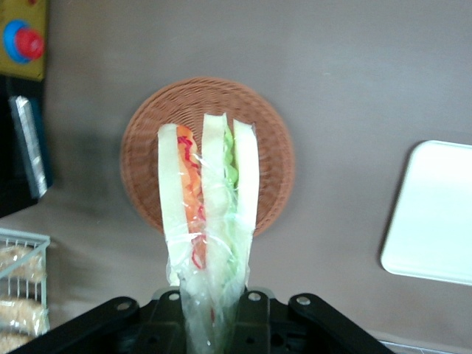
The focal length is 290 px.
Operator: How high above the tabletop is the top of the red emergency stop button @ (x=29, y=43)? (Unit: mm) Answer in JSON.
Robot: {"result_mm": 83}
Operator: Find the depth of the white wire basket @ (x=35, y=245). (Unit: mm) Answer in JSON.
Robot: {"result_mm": 583}
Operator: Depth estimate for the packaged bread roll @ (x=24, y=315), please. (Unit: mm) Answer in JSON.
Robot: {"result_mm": 597}
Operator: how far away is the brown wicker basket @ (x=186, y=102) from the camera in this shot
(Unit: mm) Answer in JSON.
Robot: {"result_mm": 493}
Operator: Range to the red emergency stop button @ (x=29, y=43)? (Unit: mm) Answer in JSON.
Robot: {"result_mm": 431}
